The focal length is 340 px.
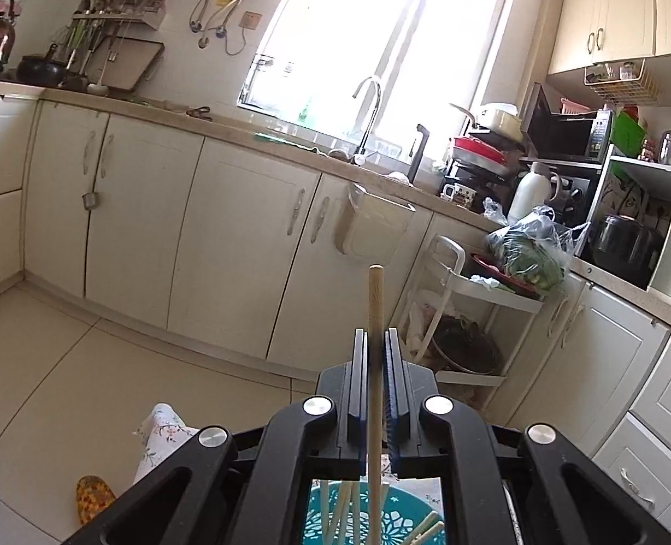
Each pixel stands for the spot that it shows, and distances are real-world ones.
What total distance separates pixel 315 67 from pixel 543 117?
105.8 centimetres

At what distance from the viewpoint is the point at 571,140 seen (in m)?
1.136

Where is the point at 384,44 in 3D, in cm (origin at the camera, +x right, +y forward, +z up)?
(21.0, 133.3, 109.1)

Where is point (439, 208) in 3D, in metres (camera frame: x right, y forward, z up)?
(0.322, 1.005, 0.199)

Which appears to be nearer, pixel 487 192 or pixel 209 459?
pixel 209 459

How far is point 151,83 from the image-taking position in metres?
1.208

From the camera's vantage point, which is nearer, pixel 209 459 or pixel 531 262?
pixel 209 459

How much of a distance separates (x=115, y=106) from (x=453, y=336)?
1.330 metres

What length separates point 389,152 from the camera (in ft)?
4.864

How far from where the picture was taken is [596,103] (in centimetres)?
113.1

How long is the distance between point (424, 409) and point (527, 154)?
147.4 cm

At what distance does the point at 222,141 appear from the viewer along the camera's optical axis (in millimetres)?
887

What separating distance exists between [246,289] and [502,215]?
3.051ft

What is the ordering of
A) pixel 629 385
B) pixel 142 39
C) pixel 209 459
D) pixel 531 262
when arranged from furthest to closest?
pixel 142 39 > pixel 531 262 > pixel 629 385 > pixel 209 459

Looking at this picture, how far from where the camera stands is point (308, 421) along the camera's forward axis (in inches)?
2.93

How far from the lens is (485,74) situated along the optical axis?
4.497 ft

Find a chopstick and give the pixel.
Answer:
[375,326]

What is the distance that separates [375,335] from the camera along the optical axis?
0.119 meters
